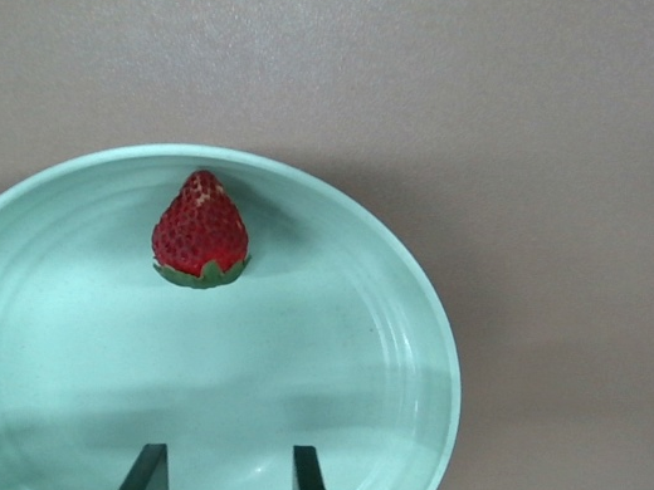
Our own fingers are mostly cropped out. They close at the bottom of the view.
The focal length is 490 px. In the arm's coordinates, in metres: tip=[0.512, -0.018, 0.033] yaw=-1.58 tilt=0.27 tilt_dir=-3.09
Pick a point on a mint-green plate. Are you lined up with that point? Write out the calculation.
Mint-green plate: at (52, 358)
Where the gripper would land: (231, 410)
Error right in the picture ≈ -0.069 m
Error up in the picture ≈ 0.025 m
Picture right, in the arm's axes = (cos(yaw), sin(yaw)) = (cos(-1.58), sin(-1.58)) = (-0.009, -1.000)
Picture up, in the arm's axes = (-sin(yaw), cos(yaw)) = (1.000, -0.009)
Move = error right * picture right + error up * picture up = -0.069 * (-0.009, -1.000) + 0.025 * (1.000, -0.009) = (0.026, 0.069) m
Goal = tip + move = (0.512, -0.018) + (0.026, 0.069) = (0.538, 0.051) m
Length of the move = sqrt(0.026^2 + 0.069^2) = 0.074 m
Lined up (within 0.02 m)? 0.074 >= 0.02, so no
